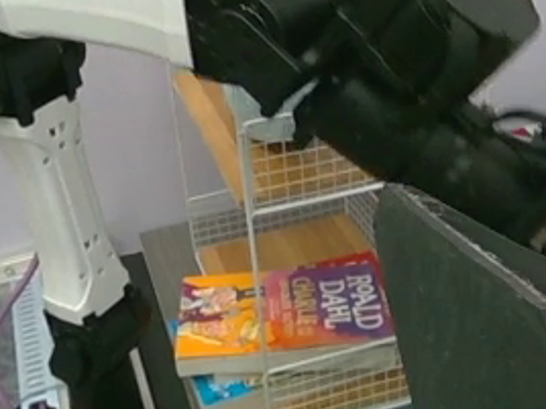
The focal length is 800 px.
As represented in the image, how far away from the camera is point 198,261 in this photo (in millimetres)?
975

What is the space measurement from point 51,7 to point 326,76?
0.193 metres

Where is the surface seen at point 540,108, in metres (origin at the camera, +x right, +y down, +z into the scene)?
(0.365, -0.135, 1.152)

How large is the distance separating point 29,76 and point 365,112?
26.8cm

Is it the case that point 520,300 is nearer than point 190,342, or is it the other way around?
point 520,300

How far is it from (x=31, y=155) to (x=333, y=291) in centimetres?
33.8

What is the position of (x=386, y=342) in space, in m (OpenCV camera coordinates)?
(0.095, 0.118, 0.734)

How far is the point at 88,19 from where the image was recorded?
1.537 ft

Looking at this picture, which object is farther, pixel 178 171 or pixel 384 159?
pixel 178 171

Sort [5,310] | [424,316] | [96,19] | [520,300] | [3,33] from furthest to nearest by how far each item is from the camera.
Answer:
[5,310] → [3,33] → [96,19] → [424,316] → [520,300]

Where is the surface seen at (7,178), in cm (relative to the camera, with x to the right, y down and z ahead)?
(-32.3, -3.1, 94.1)

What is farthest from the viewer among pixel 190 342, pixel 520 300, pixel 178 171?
pixel 178 171

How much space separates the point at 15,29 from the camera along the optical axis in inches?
20.17

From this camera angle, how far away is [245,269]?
0.938 meters

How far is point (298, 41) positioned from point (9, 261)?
69.4cm

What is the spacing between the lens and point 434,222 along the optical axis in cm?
12.4

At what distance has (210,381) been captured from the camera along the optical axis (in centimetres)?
75.1

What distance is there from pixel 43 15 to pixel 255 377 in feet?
1.312

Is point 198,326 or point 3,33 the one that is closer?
point 3,33

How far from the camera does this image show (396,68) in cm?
37.5

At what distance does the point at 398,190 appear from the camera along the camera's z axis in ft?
0.471

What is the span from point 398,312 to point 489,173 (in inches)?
10.39

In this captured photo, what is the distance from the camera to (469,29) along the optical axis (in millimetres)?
347
